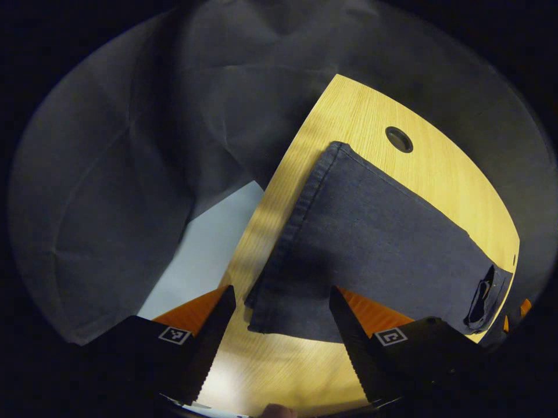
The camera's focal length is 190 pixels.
I'm wondering how far point (367,315) is from point (360,304). (Unit: mm)

15mm

So how far away from us is point (360,304) in this picture?
Options: 99mm | 69mm | 34mm | 49mm

99mm

Tell me how much more distant point (218,295) is than point (199,338).
Options: 17mm | 30mm | 52mm

52mm

So how far away from us is point (184,257) in this picture?
Options: 877mm | 603mm

877mm

How far is point (367,315) from where the picture was taken?
Options: 124mm | 84mm

84mm

Using depth, how far is point (199,338) from point (326,306)?
Options: 116mm | 163mm | 83mm

116mm

From where this photo was taken, how far away is point (326,306)?
Options: 61mm | 92mm | 140mm | 213mm

140mm

